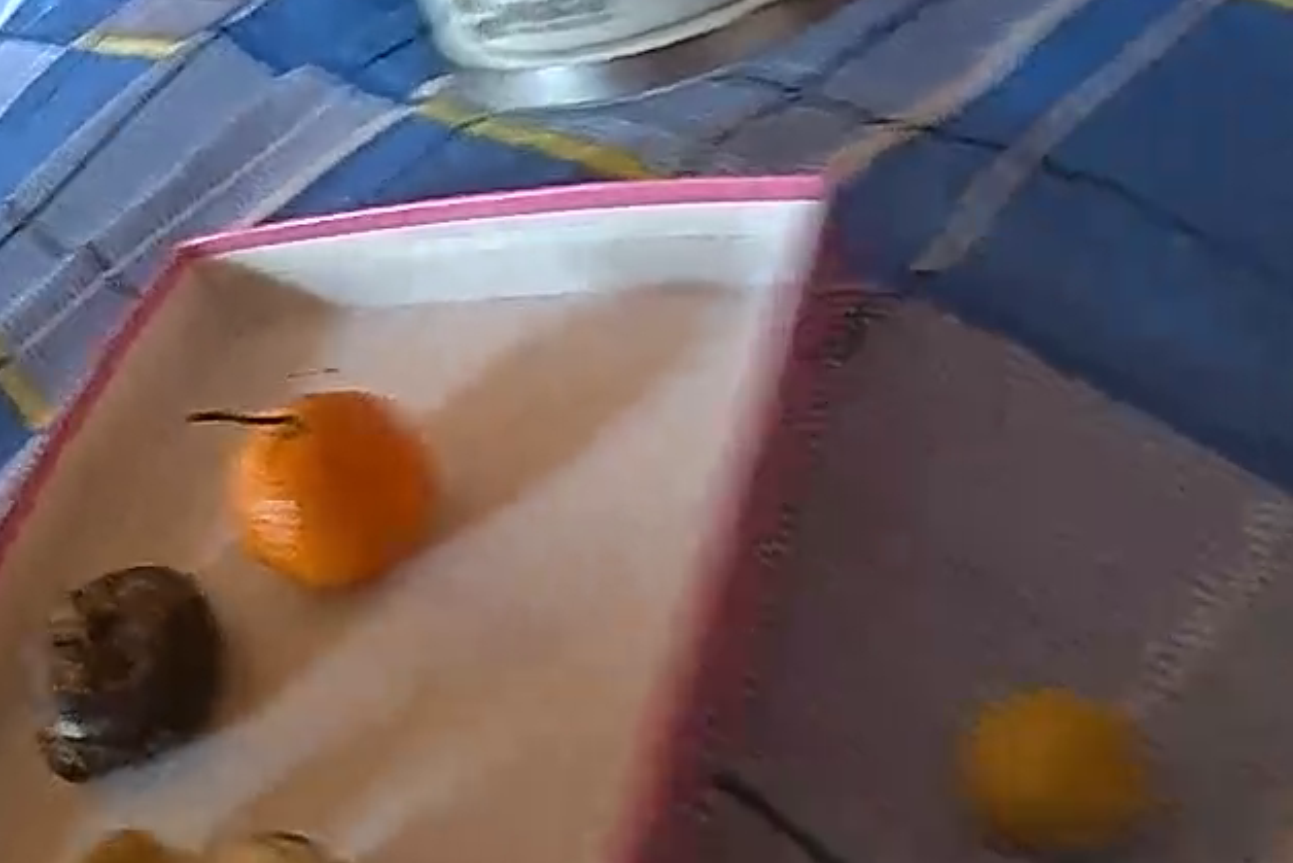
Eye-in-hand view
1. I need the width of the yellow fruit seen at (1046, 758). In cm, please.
~2.8 cm.
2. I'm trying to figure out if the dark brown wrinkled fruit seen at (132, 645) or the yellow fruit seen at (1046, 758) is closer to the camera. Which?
The yellow fruit.
